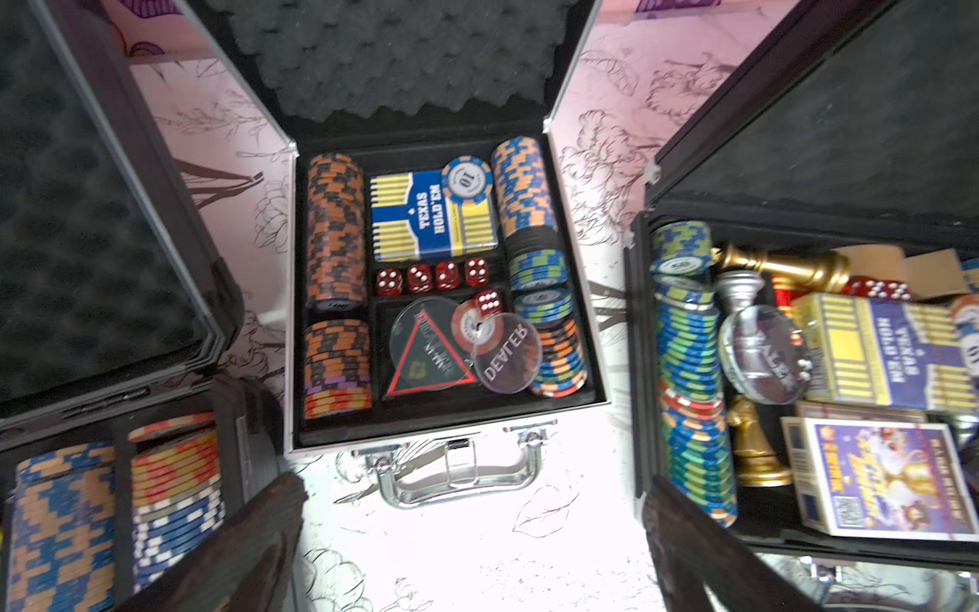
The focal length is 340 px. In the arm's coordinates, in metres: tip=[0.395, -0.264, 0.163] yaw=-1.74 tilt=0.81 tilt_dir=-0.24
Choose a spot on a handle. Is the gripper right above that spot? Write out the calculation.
Handle: at (455, 478)
Where the gripper would land: (458, 455)
Error right in the image ≈ -0.002 m
Error up in the image ≈ -0.013 m
Image right, in the arm's axes = (cos(yaw), sin(yaw)) = (cos(-1.74), sin(-1.74)) = (-0.168, -0.986)
Image up, in the arm's axes = (-sin(yaw), cos(yaw)) = (0.986, -0.168)
Move = error right × image right + error up × image up = -0.002 × (-0.168, -0.986) + (-0.013) × (0.986, -0.168) = (-0.012, 0.004) m
Target = tip + move = (0.395, -0.264) + (-0.012, 0.004) = (0.383, -0.260) m
Length of the move = √((-0.012)² + 0.004²) = 0.013 m
Lined up (within 0.02 m)? 0.013 < 0.02, so yes
